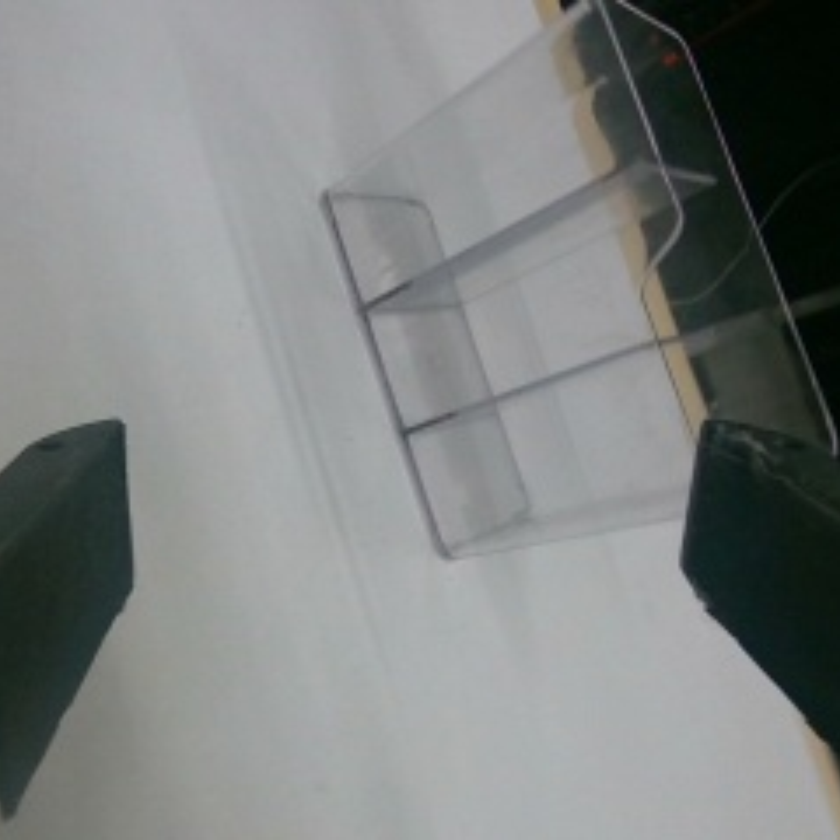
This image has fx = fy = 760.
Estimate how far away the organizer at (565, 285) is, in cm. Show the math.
Physical span: about 12.2 cm
Opposite edges: (482, 79), (646, 518)
Span in the image = sqrt((646 - 482)^2 + (518 - 79)^2) = 469 px
Distance from the camera = focal length * physical span / span in the image = 760 * 12.2 / 469 = 19.8 cm
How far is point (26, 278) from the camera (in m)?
0.169
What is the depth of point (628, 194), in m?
0.180
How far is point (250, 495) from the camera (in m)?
0.194
